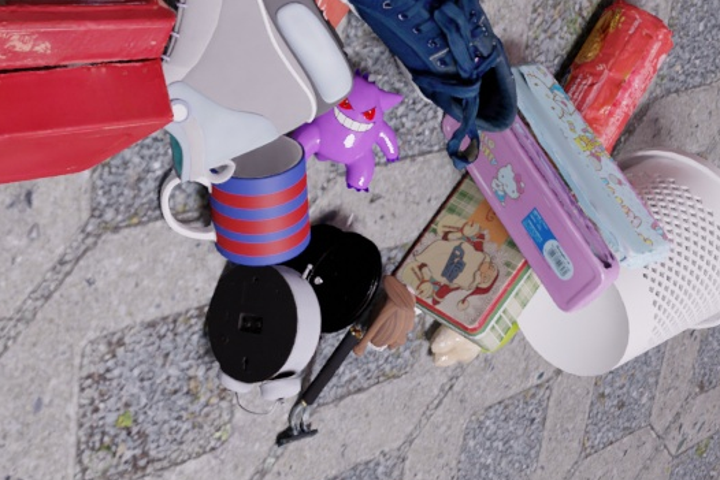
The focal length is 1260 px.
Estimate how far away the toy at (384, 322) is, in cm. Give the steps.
Endpoints: (394, 276), (360, 355)
True size ≈ 7.8 cm
Size in pixels = √((394 - 360)² + (355 - 276)²) = 86 px
Depth = focal length × true size / size in pixels = 1260 × 7.8 / 86 = 114.3 cm
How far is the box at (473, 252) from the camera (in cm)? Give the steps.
Endpoints: (497, 209), (423, 312)
True size ≈ 11.7 cm
Size in pixels = √((497 - 423)² + (312 - 209)²) = 127 px
Depth = focal length × true size / size in pixels = 1260 × 11.7 / 127 = 116.1 cm
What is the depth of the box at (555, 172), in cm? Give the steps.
Endpoints: (514, 67), (652, 262)
True size ≈ 21.0 cm
Size in pixels = √((652 - 514)² + (262 - 67)²) = 239 px
Depth = focal length × true size / size in pixels = 1260 × 21.0 / 239 = 110.7 cm
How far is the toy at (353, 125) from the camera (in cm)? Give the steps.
Endpoints: (395, 93), (331, 162)
True size ≈ 7.6 cm
Size in pixels = √((395 - 331)² + (162 - 93)²) = 94 px
Depth = focal length × true size / size in pixels = 1260 × 7.6 / 94 = 101.9 cm
